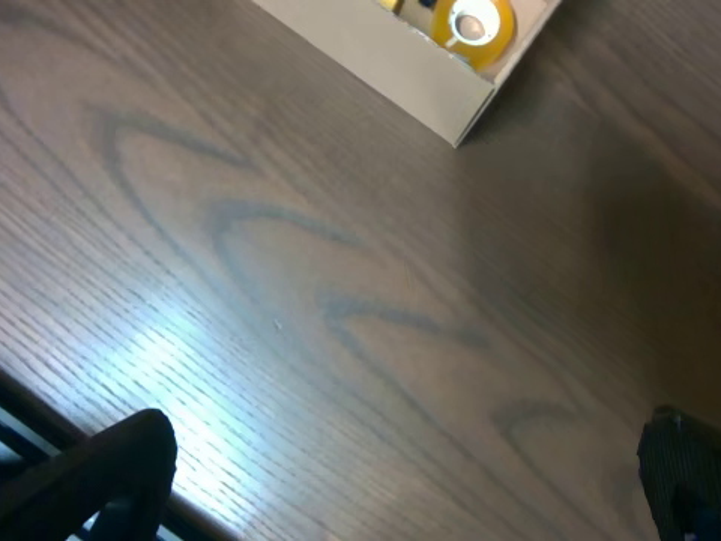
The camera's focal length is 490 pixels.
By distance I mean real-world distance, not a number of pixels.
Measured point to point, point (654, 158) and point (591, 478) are 23.2 cm apart.
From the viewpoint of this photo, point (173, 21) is 33.6 cm away.
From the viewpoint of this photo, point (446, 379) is 32.6 cm away.
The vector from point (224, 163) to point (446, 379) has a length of 20.7 cm.
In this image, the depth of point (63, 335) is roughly 32.3 cm.
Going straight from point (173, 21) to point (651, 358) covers 40.3 cm.
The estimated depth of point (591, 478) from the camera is 32.4 cm.
